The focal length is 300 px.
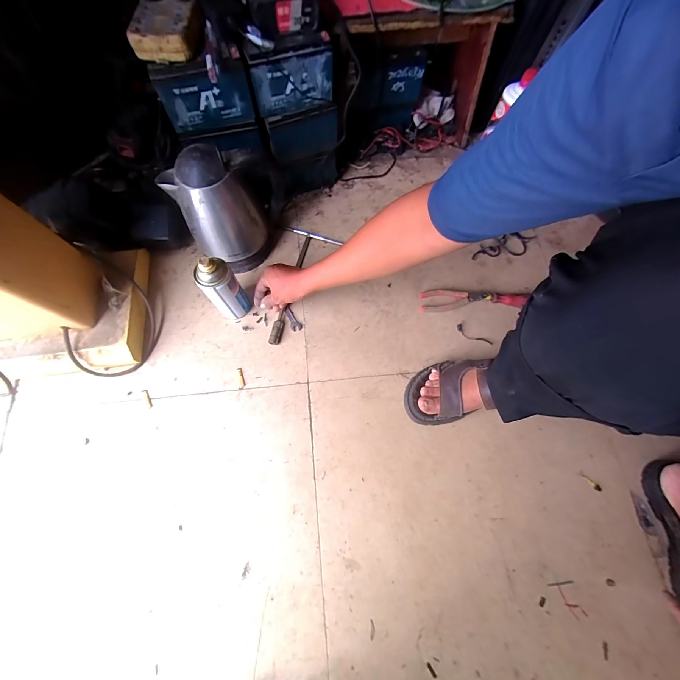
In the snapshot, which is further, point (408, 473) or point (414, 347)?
point (414, 347)

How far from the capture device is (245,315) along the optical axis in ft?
2.161

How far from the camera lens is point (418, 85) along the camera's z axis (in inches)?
29.42

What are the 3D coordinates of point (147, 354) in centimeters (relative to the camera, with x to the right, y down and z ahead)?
(-40.6, 3.2, 62.3)

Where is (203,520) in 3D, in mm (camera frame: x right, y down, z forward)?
(-250, 331, 543)

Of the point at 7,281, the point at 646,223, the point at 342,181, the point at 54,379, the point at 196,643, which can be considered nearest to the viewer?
the point at 646,223

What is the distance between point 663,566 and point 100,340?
3.692 feet

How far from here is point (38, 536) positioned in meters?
0.543

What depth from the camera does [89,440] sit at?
0.580 metres

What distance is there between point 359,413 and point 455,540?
0.280m

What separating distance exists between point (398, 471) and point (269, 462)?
25.1cm

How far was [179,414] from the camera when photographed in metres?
0.593

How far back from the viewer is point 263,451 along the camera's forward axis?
0.574 meters

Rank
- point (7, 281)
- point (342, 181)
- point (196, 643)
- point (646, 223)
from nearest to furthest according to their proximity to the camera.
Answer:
point (646, 223) < point (7, 281) < point (196, 643) < point (342, 181)

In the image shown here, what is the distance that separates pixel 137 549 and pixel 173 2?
92.3cm

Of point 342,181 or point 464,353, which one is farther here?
point 342,181

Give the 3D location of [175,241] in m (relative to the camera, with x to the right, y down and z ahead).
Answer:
(-0.374, -0.225, 0.673)

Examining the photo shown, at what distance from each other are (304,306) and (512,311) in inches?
18.75

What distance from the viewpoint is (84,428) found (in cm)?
58.6

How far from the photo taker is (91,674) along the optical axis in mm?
484

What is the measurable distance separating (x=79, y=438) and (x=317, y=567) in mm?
520

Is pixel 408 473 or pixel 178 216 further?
pixel 178 216

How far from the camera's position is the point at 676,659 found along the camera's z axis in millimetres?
488
